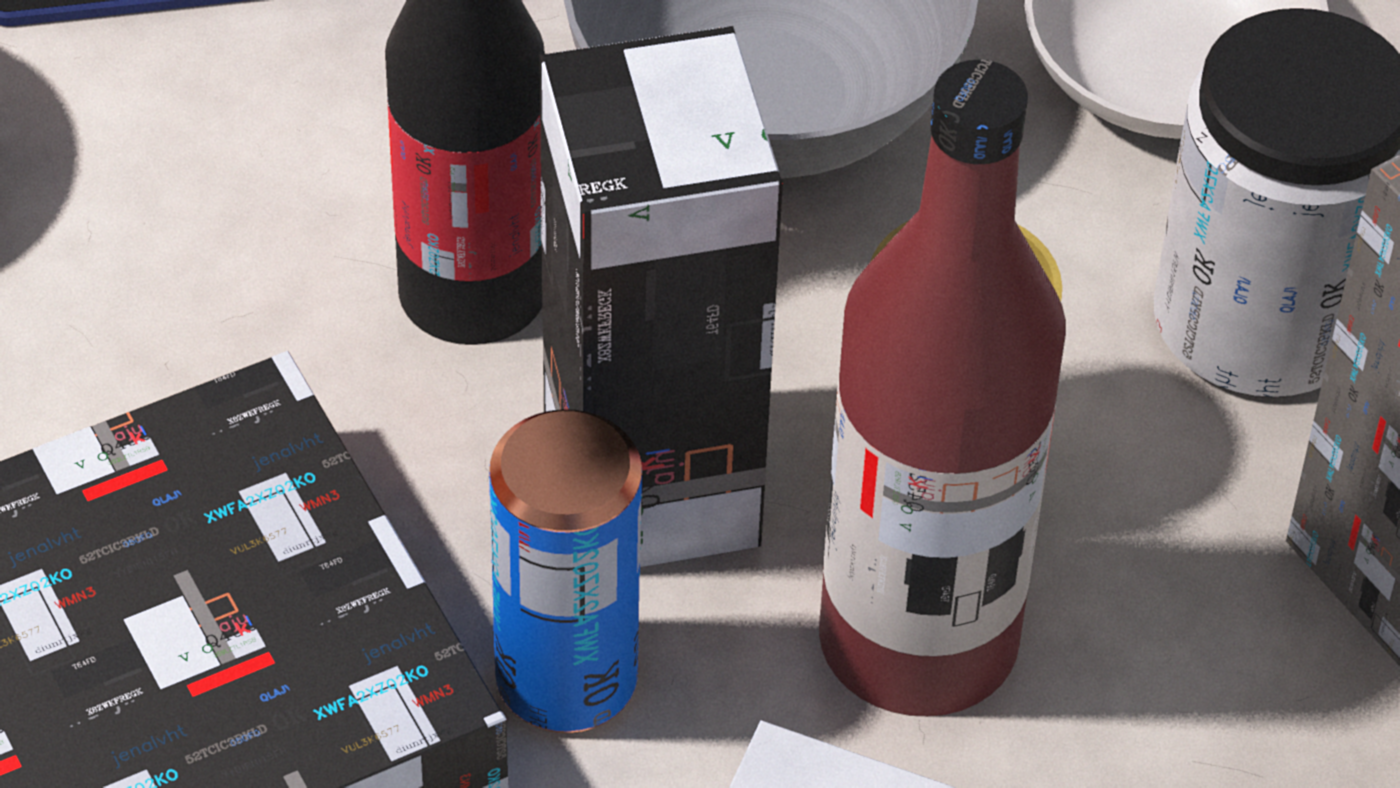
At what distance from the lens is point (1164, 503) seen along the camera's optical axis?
5.175ft

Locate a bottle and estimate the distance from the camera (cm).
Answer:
[943, 423], 137.4 cm

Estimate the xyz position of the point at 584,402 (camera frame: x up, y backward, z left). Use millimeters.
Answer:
(-3, -1464, 41)

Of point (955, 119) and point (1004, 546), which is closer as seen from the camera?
point (955, 119)

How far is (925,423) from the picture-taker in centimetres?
137.6

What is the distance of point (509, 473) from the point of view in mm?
1412

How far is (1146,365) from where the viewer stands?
162.0 cm

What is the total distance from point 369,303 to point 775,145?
0.17m

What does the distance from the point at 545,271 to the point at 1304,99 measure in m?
0.29

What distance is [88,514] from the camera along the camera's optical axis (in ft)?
4.91

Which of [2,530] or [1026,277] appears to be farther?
[2,530]

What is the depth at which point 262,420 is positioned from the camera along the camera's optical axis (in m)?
1.52

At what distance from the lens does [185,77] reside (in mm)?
1703

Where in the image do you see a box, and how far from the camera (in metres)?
[664,274], 1.417 metres

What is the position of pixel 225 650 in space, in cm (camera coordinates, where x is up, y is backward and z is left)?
(-9.2, -146.1, 17.0)

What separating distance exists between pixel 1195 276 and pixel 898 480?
8.69 inches

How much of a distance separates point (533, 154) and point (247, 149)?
179mm

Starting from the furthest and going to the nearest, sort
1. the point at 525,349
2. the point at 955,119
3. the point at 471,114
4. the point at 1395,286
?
the point at 525,349 > the point at 471,114 > the point at 1395,286 > the point at 955,119

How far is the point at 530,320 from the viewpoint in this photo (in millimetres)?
1624
